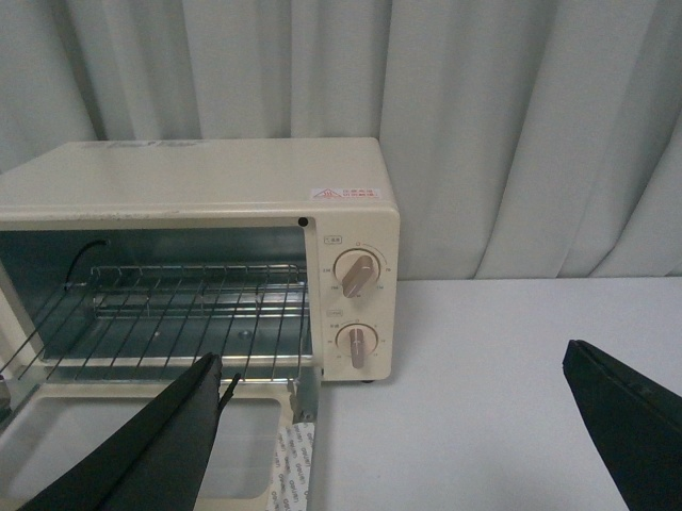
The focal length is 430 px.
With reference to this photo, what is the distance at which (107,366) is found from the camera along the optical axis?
1.277 ft

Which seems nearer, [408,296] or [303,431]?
[303,431]

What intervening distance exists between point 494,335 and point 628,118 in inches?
11.16

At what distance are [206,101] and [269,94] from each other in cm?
6.7

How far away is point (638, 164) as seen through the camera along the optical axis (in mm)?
499

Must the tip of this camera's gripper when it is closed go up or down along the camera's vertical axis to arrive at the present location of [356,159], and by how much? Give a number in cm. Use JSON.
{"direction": "up", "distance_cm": 12.0}

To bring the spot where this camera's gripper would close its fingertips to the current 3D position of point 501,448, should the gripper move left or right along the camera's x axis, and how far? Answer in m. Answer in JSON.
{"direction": "right", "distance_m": 0.133}

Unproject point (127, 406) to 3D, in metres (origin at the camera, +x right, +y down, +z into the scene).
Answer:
(-0.206, 0.140, 0.404)

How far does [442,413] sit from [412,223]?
0.24 metres

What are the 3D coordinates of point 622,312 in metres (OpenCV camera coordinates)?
(0.358, 0.066, 0.535)

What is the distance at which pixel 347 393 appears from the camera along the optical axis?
1.391 ft

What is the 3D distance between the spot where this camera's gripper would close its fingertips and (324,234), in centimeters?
22.3

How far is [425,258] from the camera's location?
57.3 centimetres

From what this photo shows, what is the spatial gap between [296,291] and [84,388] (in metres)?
0.23

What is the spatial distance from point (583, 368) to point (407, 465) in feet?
1.00

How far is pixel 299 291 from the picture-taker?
1.612 ft

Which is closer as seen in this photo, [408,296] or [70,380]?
[70,380]

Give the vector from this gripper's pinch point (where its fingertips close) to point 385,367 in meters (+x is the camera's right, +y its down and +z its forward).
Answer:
(0.032, 0.077, 0.294)

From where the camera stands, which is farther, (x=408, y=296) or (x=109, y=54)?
(x=408, y=296)

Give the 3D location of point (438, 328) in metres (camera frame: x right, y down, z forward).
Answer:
(0.116, 0.081, 0.509)

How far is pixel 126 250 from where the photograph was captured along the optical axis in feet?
1.64

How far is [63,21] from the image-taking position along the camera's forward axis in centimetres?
42.7

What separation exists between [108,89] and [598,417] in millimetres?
537

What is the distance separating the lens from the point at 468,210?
1.737 feet

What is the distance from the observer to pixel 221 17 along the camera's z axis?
403 mm
